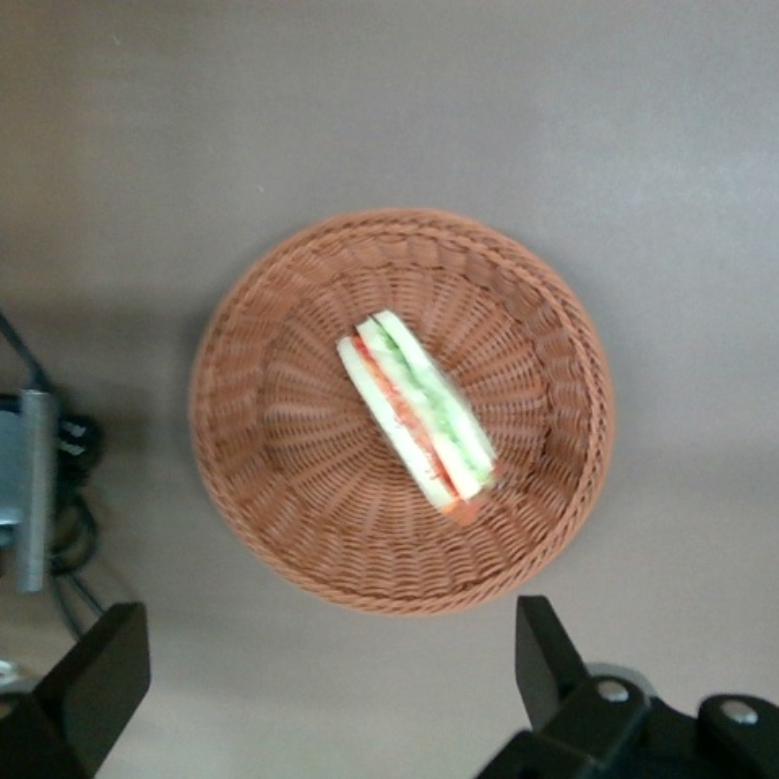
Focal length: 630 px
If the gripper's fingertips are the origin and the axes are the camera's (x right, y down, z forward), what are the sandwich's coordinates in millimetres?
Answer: (12, -42, 230)
